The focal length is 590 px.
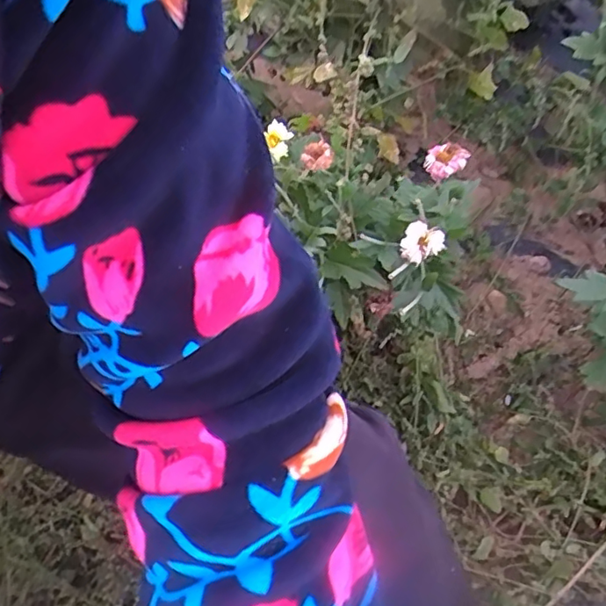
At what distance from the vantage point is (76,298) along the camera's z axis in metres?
0.173

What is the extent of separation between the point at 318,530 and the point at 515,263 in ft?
2.063

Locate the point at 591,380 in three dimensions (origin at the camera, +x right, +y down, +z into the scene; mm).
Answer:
(250, 67, 508)

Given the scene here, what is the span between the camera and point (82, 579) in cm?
57.6

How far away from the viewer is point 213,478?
0.638 feet

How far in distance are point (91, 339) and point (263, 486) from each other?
7.5cm

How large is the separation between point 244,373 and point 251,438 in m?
0.022

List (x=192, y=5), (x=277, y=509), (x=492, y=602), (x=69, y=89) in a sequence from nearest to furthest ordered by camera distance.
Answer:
1. (x=69, y=89)
2. (x=192, y=5)
3. (x=277, y=509)
4. (x=492, y=602)

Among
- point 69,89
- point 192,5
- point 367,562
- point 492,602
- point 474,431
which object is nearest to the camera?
point 69,89

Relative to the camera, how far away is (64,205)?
149mm

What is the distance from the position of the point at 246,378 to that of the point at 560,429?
0.509m

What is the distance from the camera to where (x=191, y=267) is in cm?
17.2

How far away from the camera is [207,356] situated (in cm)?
19.5

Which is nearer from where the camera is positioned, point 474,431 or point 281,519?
point 281,519

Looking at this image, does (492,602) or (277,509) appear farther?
(492,602)

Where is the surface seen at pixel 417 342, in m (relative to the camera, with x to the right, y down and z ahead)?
(0.116, 0.041, 0.596)

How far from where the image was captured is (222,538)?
187 mm

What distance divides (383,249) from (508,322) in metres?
0.347

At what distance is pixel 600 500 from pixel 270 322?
538mm

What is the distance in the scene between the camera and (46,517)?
58.4cm

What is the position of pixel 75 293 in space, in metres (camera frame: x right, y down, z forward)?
(-0.067, -0.003, 0.173)

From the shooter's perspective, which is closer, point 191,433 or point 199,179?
point 199,179

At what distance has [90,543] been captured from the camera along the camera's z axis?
55.4cm
